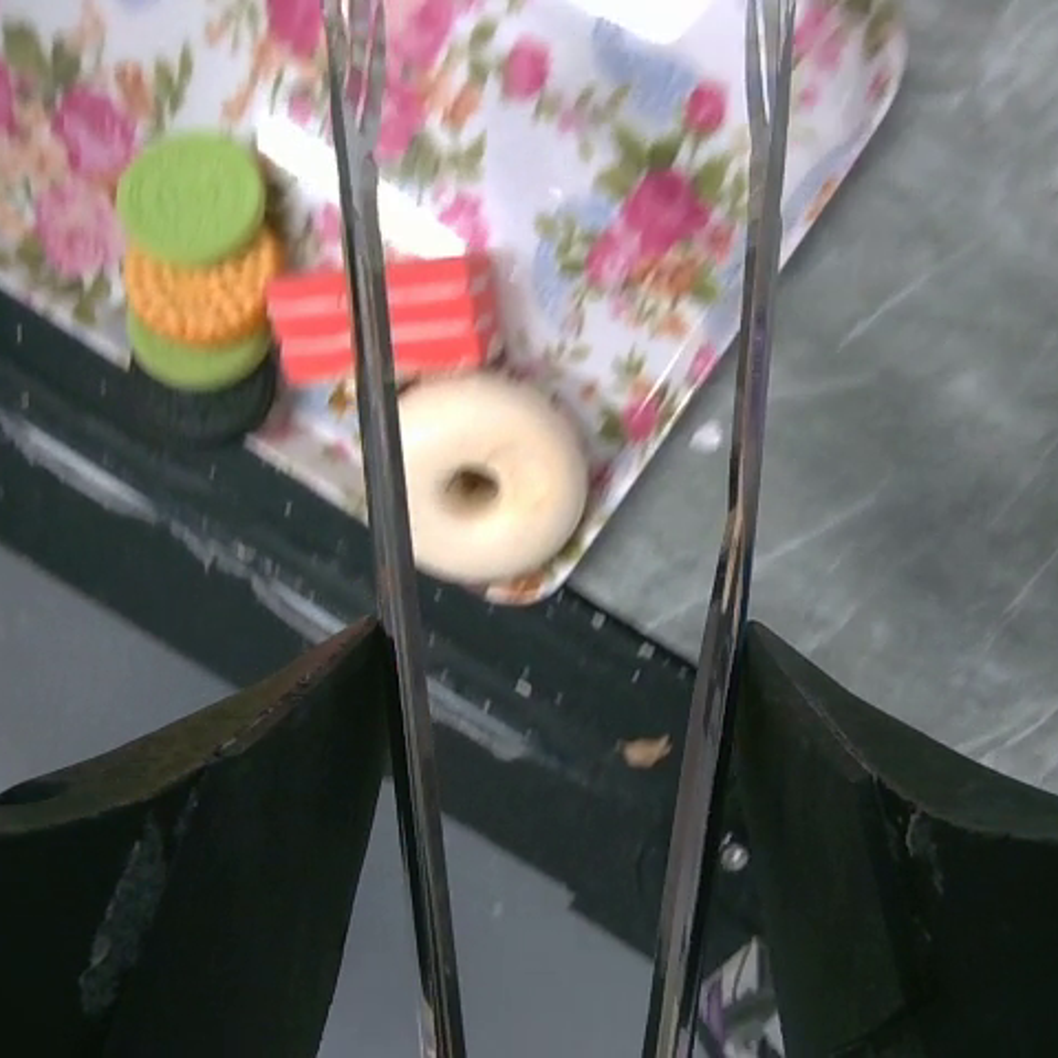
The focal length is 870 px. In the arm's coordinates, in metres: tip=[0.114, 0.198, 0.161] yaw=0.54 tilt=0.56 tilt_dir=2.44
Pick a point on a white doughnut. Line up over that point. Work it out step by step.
White doughnut: pixel (494, 463)
Where the gripper would land: (664, 441)
Offset right in the picture ~ -0.049 m
Offset up in the picture ~ -0.004 m
Picture right, in the arm's axes = (cos(yaw), sin(yaw)) = (cos(0.54), sin(0.54)) = (0.858, 0.514)
Picture up, in the arm's axes = (-sin(yaw), cos(yaw)) = (-0.514, 0.858)
Move = offset right * picture right + offset up * picture up = -0.049 * (0.858, 0.514) + (-0.004) * (-0.514, 0.858) = (-0.040, -0.029) m
Target = tip + move = (0.114, 0.198) + (-0.040, -0.029) = (0.074, 0.169) m
Distance to move = sqrt((-0.040)**2 + (-0.029)**2) = 0.049 m
Lined up before moving (within 0.02 m)? 0.049 >= 0.02, so no
